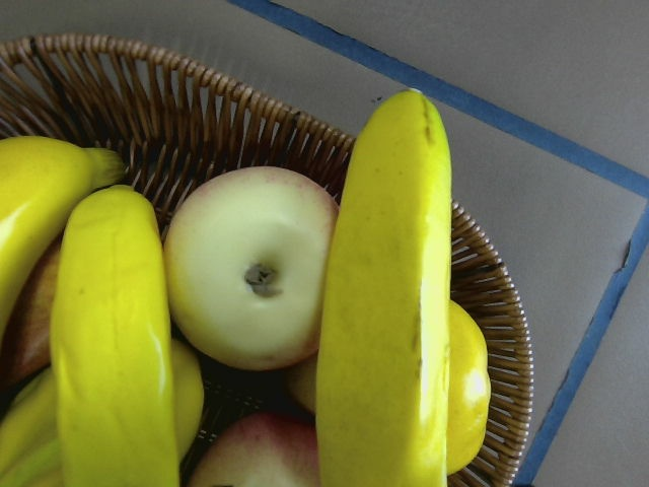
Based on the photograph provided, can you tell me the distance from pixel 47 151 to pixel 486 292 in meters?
0.18

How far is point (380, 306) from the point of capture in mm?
140

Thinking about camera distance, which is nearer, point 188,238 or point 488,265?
point 188,238

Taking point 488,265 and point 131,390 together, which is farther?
point 488,265

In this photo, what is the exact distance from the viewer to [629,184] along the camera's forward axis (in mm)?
245

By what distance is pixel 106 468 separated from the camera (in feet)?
0.46

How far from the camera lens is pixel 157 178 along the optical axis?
0.22m

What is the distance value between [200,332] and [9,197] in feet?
0.25

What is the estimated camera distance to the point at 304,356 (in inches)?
6.72

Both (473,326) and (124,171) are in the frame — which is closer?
(473,326)

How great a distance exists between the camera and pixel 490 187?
0.792 ft

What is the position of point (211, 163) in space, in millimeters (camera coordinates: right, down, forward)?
(-54, -37, 221)

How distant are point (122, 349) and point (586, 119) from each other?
24.0cm

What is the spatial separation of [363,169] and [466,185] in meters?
0.10

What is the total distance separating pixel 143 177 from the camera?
222 mm

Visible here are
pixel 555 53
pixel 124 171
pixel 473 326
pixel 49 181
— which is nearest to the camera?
pixel 49 181

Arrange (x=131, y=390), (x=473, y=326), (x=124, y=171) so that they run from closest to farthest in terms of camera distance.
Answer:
1. (x=131, y=390)
2. (x=473, y=326)
3. (x=124, y=171)

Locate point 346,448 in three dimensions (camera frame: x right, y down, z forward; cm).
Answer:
(0.6, 6.2, 14.0)

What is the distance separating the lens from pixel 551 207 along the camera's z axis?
0.800ft

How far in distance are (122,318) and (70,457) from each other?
0.141 ft

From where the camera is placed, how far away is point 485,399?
0.17 m

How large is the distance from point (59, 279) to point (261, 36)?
0.15 metres

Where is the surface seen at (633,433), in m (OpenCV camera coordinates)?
(0.170, 0.106, 0.257)
